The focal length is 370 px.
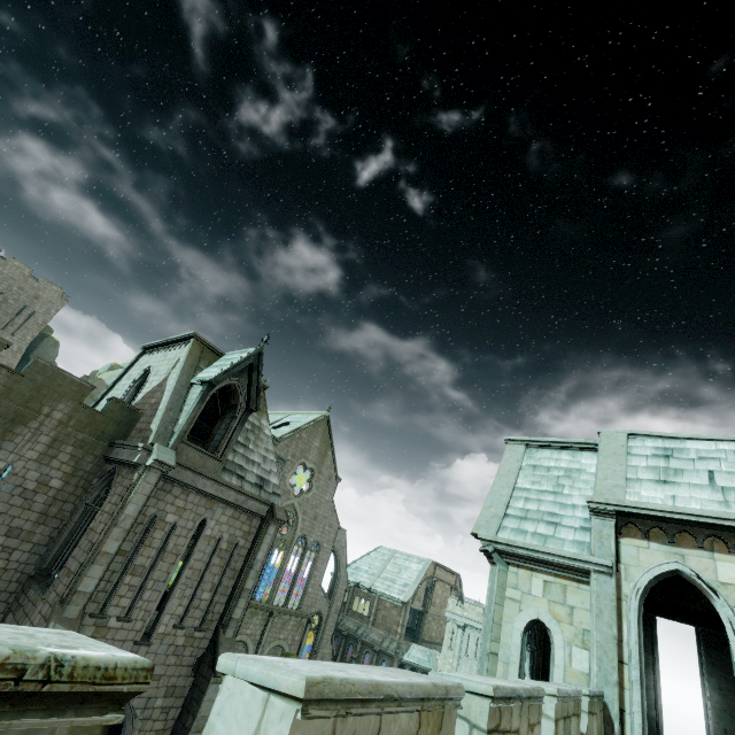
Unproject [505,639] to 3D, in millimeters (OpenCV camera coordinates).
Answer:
(3877, 7610, 10297)

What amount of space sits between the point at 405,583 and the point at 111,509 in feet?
149

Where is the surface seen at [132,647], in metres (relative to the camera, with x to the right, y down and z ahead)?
(-8.77, 10.44, 13.72)

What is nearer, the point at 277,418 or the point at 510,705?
the point at 510,705

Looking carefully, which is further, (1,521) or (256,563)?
(256,563)

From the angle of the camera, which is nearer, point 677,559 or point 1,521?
point 677,559

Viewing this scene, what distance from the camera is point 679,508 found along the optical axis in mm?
9281

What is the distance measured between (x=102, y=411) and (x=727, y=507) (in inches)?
868

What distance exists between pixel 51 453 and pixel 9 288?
127ft

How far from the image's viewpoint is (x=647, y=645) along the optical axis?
1332cm

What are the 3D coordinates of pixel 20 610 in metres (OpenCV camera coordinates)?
(-12.31, 8.61, 13.02)

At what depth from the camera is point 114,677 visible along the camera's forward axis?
117cm

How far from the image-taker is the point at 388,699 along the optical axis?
228cm

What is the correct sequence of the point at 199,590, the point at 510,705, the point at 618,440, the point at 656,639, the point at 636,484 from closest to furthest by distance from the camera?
the point at 510,705 → the point at 636,484 → the point at 618,440 → the point at 656,639 → the point at 199,590

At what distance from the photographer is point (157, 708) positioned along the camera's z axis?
560 inches

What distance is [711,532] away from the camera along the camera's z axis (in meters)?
9.19

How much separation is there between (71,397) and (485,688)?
18.3 m

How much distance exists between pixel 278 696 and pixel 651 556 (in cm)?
1153

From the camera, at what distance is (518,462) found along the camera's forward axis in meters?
14.2

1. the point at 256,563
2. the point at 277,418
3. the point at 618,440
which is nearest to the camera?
the point at 618,440

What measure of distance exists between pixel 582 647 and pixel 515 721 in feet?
24.7

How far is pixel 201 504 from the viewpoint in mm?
16125

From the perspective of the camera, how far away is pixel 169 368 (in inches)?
730
